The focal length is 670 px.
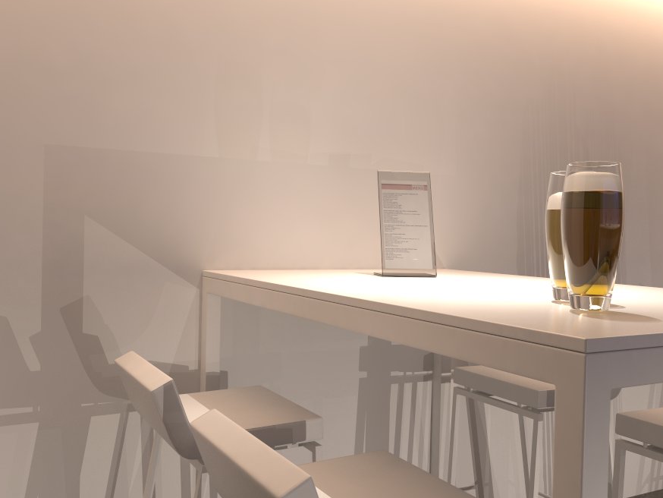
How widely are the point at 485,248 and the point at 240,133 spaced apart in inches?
44.8

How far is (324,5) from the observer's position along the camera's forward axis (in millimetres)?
2362

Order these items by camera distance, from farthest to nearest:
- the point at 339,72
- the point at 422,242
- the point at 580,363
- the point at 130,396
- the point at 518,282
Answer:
the point at 339,72 > the point at 422,242 > the point at 518,282 > the point at 130,396 > the point at 580,363

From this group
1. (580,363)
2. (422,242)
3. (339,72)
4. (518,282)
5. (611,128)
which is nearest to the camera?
(580,363)

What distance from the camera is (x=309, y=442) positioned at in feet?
5.70

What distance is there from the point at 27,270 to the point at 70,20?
740 millimetres

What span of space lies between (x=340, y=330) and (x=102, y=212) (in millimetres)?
932

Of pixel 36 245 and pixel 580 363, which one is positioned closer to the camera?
pixel 580 363

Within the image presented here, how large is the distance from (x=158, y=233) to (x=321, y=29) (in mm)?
921

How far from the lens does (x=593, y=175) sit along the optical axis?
117 cm

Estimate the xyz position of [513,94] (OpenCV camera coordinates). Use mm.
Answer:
(753, -640, 2811)

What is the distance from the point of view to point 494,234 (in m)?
2.78

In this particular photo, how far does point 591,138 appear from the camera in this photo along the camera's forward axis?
120 inches

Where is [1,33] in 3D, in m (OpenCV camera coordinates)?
(-0.93, -0.61, 1.86)

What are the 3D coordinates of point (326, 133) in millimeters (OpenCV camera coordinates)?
(-18, -410, 2381)

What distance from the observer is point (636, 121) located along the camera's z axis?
320 centimetres

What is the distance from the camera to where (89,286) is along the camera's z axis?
6.55 ft

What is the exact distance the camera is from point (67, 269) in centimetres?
196

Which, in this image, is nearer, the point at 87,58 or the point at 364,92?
the point at 87,58

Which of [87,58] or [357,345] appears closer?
[87,58]

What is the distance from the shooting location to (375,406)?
2518 mm

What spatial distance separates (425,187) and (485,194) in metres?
0.69

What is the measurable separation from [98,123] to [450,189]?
1354 mm
